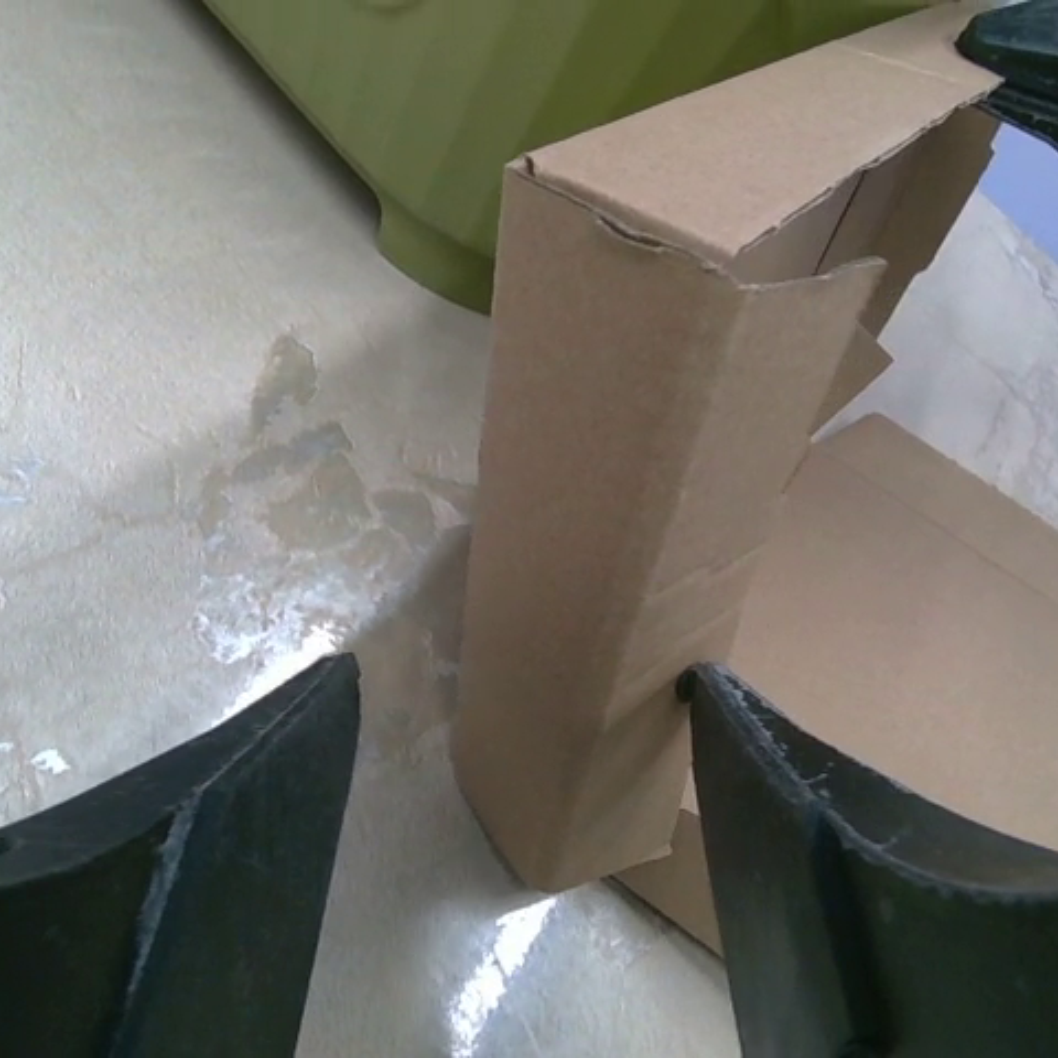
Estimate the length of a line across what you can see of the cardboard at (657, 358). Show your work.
Physical size ≈ 15.2 cm
Edge pixels: (461, 784), (797, 55)
Size in the image = √((797 - 461)² + (784 - 55)²) = 803 px
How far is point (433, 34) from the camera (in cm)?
20.1
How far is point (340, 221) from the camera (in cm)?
25.7
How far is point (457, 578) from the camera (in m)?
0.213
